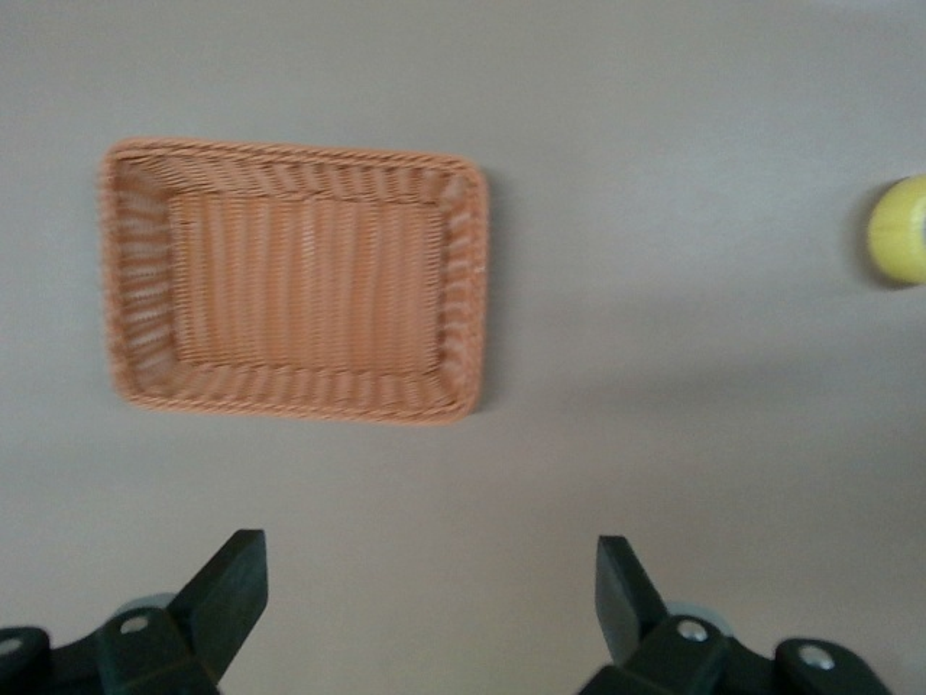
Give the pixel coordinates of the brown basket. Answer: (x=470, y=288)
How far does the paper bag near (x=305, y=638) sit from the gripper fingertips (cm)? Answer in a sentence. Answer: I can't tell, because I don't see any paper bag.
